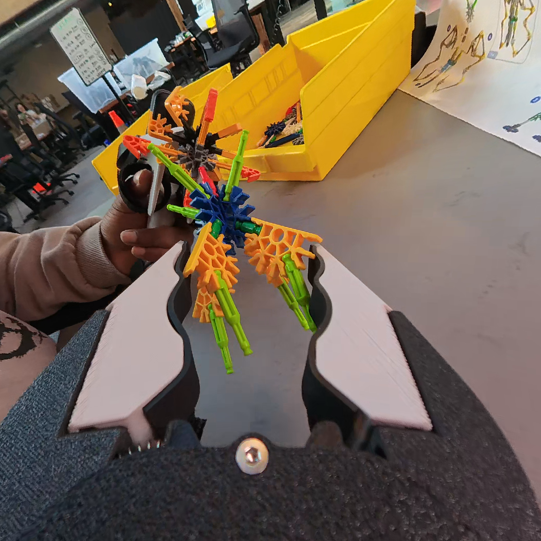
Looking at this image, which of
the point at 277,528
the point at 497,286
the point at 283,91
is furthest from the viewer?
the point at 283,91

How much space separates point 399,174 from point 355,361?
0.882ft

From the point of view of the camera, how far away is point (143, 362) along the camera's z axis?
0.072 metres

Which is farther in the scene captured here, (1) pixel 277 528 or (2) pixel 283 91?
(2) pixel 283 91

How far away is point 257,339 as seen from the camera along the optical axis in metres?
0.225

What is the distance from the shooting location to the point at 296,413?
17.5 cm

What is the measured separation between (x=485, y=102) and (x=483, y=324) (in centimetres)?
26.8

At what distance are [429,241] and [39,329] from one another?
0.460 metres

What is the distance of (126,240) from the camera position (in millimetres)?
247

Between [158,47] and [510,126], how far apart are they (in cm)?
290.3

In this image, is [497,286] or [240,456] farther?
[497,286]

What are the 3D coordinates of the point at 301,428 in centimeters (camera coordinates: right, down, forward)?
(1.8, 9.4, 16.9)

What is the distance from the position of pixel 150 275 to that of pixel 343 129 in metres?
0.318

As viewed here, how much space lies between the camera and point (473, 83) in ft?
1.117

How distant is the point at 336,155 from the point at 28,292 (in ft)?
1.320

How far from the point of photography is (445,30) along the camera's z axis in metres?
0.400

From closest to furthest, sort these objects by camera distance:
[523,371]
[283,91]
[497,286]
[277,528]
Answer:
1. [277,528]
2. [523,371]
3. [497,286]
4. [283,91]

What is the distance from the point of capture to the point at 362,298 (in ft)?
0.329

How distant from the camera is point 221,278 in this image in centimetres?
12.0

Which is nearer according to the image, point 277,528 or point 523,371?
point 277,528

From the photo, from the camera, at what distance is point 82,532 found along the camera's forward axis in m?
0.040

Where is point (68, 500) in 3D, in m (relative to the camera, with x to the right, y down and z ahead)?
(-0.033, 0.038, 0.043)

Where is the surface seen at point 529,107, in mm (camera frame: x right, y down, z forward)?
(234, -147, 277)
